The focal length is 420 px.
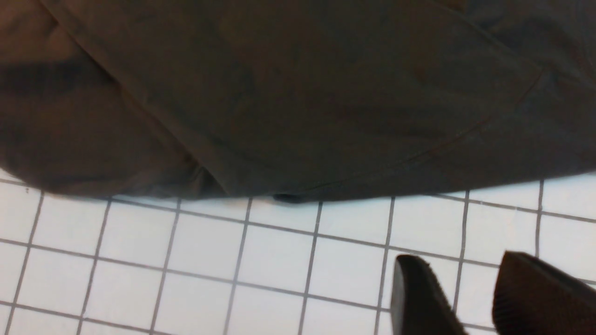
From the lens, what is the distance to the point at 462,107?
0.296 meters

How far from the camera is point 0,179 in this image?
0.298 meters

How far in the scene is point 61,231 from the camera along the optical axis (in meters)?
0.291

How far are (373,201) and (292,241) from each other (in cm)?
6.2

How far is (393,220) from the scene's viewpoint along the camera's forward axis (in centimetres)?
28.7

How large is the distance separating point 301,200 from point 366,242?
52 mm

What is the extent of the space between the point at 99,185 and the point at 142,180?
0.030 m

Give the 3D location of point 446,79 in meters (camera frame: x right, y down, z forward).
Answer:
(0.099, -0.068, 0.300)

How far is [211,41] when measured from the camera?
31.1cm

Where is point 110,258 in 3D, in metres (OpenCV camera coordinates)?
(-0.133, 0.057, 0.288)

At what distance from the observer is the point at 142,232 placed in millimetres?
290

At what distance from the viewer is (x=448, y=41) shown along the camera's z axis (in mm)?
303

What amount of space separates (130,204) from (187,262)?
57mm

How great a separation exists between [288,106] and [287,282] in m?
0.122

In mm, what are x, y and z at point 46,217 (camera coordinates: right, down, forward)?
(-180, 30, 293)

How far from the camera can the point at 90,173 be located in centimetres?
29.7

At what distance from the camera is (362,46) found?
30.6 centimetres

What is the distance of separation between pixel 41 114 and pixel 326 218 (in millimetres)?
218
